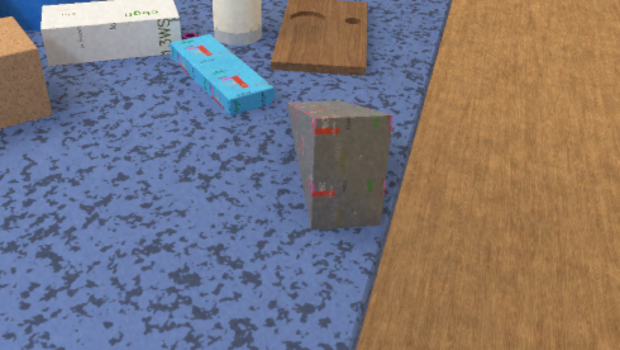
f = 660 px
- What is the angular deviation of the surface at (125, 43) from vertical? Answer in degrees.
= 0
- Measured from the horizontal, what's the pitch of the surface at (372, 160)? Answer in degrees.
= 90
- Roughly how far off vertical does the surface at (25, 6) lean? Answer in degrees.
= 0
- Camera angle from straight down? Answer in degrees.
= 54
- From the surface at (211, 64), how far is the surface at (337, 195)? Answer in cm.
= 26
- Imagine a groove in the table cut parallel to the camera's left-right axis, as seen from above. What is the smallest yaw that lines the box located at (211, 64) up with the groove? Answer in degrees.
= 57
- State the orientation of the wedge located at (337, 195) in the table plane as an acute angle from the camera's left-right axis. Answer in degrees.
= 83
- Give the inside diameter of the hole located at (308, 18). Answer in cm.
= 4
